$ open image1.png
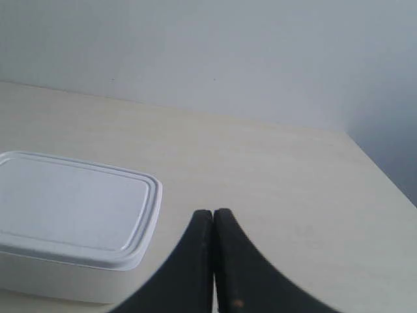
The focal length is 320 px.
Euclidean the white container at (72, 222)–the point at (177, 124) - 15 inches
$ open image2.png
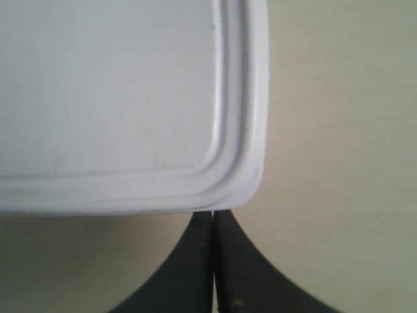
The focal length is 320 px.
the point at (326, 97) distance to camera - 6 inches
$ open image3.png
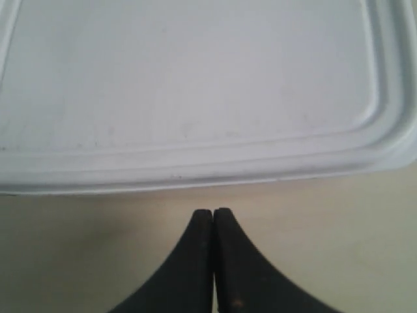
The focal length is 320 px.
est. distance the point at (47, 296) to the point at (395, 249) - 7 inches
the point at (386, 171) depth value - 7 inches
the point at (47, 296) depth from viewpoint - 7 inches
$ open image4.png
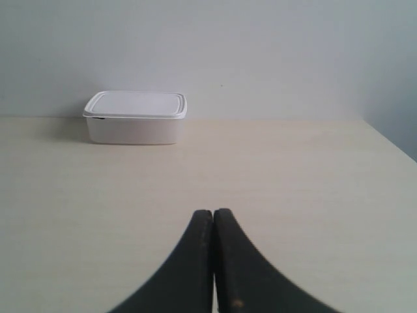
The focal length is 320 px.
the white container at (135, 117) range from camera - 23 inches
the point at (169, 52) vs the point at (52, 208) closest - the point at (52, 208)
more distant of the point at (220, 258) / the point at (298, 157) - the point at (298, 157)
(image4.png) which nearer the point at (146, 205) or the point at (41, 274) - the point at (41, 274)
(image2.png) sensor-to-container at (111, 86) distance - 7 inches
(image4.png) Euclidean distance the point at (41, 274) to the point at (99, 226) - 3 inches
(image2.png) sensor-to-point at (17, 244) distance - 8 inches
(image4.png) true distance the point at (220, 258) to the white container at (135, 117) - 20 inches
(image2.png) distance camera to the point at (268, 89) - 7 inches
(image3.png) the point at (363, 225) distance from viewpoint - 6 inches
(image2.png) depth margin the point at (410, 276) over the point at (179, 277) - 3 inches
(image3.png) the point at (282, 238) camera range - 7 inches
